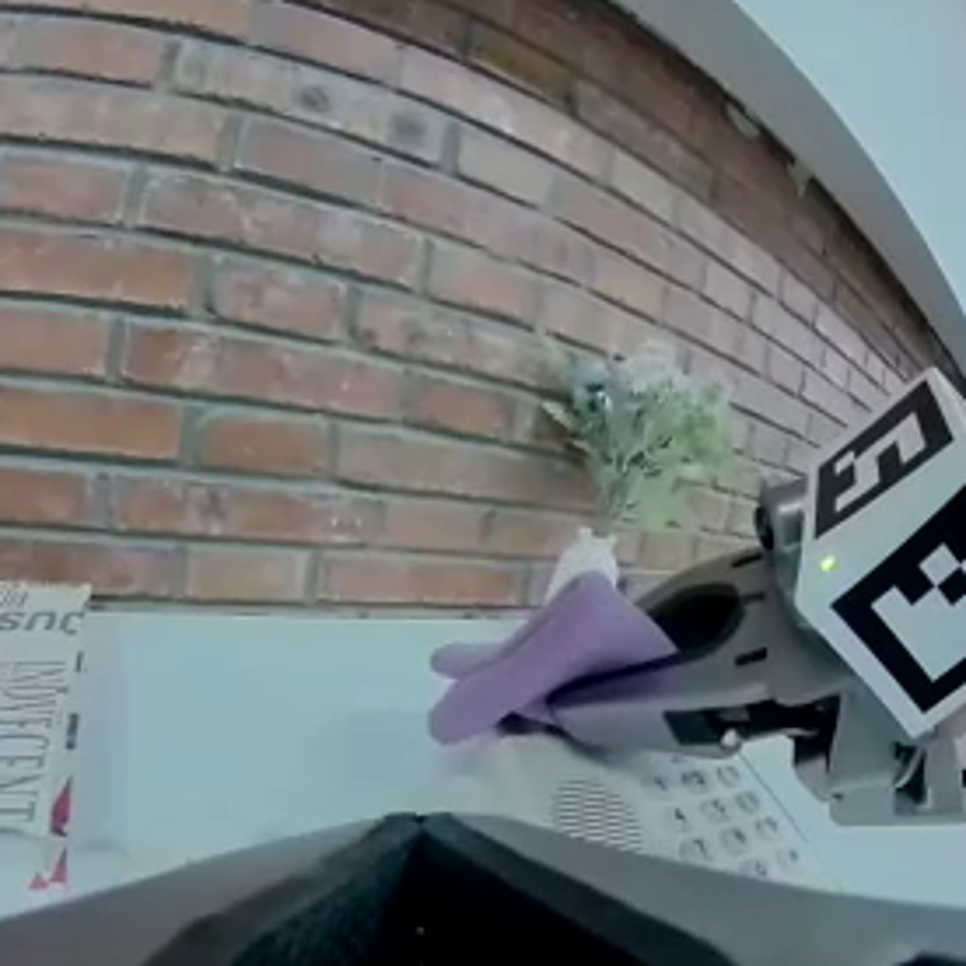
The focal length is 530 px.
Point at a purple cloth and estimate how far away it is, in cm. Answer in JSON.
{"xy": [586, 628], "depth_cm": 20.6}
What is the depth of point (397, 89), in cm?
36.9
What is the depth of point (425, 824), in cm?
10.4
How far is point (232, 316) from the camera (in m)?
0.387
